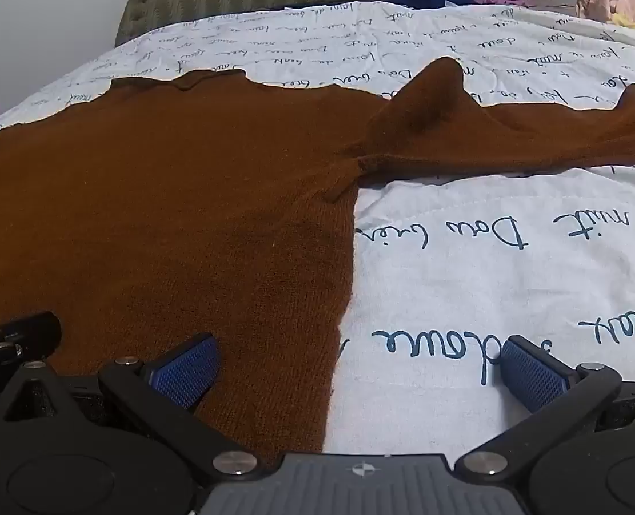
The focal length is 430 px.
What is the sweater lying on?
The sweater is lying on a sheet spread over a bed.
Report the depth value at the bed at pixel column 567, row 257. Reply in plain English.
It's 162 mm away.
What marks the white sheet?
The white sheet is printed with dark cursive handwriting.
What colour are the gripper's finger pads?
The gripper's finger pads are blue.
